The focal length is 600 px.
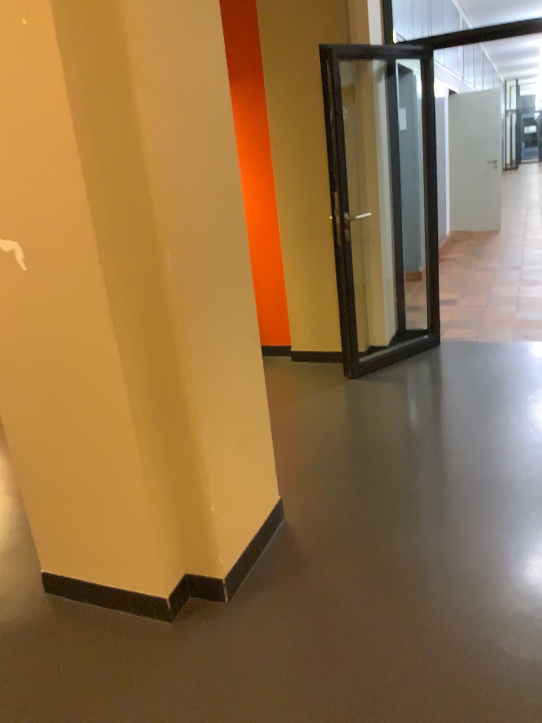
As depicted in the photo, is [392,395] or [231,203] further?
[392,395]

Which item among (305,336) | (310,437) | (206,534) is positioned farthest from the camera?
(305,336)

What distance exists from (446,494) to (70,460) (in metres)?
1.53

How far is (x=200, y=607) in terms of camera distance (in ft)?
6.79

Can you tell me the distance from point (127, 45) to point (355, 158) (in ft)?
8.51

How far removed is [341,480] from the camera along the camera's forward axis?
9.10 ft

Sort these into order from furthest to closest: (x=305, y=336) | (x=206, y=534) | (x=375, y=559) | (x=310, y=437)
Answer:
(x=305, y=336), (x=310, y=437), (x=375, y=559), (x=206, y=534)

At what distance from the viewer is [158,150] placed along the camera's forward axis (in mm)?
1679

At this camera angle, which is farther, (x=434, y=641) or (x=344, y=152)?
(x=344, y=152)

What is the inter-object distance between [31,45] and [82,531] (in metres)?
1.49

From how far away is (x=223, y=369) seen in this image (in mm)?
2072

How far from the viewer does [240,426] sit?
219 centimetres

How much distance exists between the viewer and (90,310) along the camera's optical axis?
1.73m

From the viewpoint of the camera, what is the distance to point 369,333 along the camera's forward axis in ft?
14.2

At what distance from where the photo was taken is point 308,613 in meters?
1.98

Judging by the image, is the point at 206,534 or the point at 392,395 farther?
the point at 392,395

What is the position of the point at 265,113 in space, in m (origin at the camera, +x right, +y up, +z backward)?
(-0.03, 1.59, -4.00)

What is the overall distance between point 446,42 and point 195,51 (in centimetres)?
268

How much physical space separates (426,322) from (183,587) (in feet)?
9.55

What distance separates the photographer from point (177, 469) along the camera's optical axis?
196 cm

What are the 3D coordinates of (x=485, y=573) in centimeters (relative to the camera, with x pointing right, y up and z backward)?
(74, -75, -207)

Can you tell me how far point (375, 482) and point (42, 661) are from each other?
58.8 inches

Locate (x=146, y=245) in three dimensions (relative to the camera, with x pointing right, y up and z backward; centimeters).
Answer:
(-36, 31, -176)
